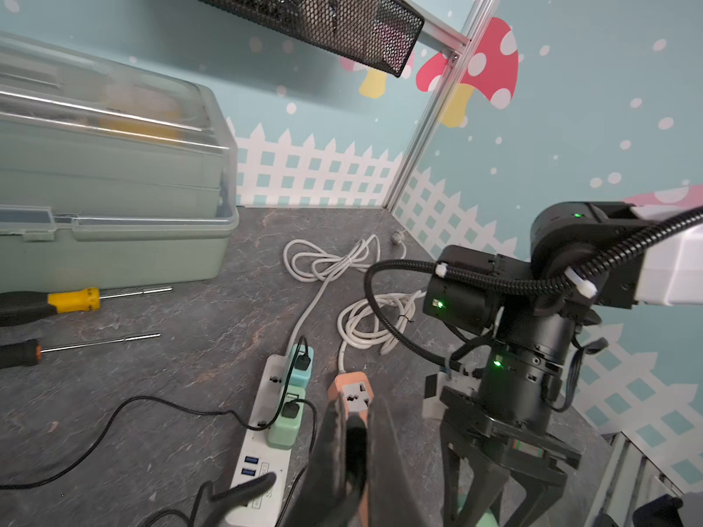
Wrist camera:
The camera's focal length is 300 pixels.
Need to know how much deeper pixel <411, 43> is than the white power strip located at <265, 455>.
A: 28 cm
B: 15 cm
B
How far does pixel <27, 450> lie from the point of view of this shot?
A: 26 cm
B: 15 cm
A
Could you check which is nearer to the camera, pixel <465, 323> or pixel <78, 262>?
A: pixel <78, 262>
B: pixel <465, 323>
B
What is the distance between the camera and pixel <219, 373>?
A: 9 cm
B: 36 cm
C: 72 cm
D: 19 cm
B
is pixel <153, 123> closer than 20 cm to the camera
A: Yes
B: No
B
